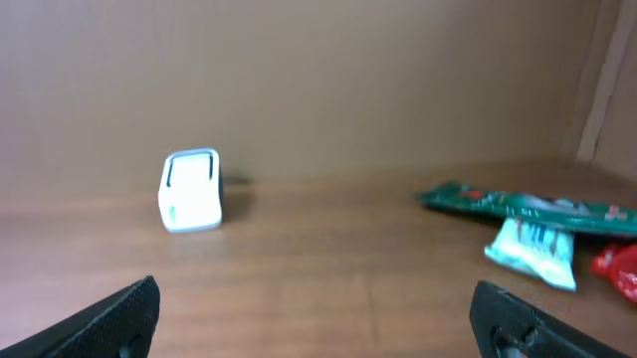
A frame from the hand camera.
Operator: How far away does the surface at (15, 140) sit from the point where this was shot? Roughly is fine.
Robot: 0.59 meters
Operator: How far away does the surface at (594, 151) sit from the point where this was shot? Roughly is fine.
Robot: 0.61 meters
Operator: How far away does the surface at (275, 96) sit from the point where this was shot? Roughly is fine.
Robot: 0.58 meters
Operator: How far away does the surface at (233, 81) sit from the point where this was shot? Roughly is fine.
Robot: 0.56 meters
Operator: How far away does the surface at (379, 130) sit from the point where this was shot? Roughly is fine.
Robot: 0.61 meters
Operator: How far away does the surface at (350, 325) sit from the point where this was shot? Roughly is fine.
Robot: 0.32 meters
